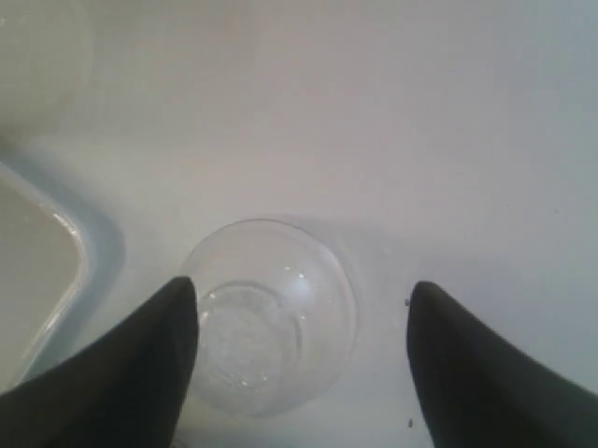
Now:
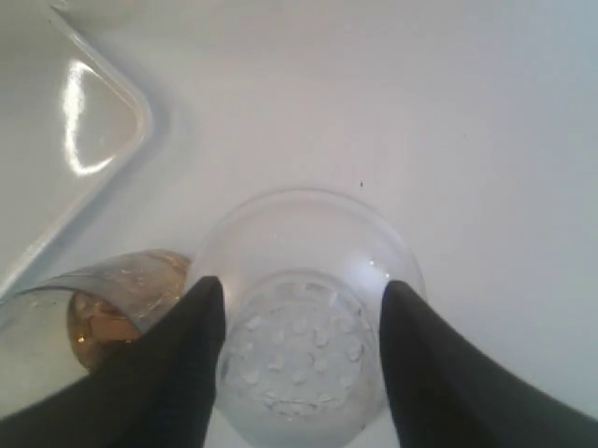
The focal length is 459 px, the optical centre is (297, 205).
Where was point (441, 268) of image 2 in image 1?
hidden
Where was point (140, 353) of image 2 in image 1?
on the gripper
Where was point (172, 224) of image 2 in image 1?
hidden
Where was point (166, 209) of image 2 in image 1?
hidden
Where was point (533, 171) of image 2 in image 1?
out of view
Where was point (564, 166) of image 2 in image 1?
out of view
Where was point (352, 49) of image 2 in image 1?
[353, 100]
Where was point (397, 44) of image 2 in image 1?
[419, 81]
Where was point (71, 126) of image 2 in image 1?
out of view
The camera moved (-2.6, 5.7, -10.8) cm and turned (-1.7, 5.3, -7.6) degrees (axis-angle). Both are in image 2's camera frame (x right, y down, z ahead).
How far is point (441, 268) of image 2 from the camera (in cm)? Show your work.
Match in image 1: hidden, so can't triangulate
Depth by eye ≈ 33.5 cm
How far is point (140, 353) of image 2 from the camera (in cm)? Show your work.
Match in image 1: it moves with the camera, so can't triangulate
Depth by eye ≈ 8.1 cm
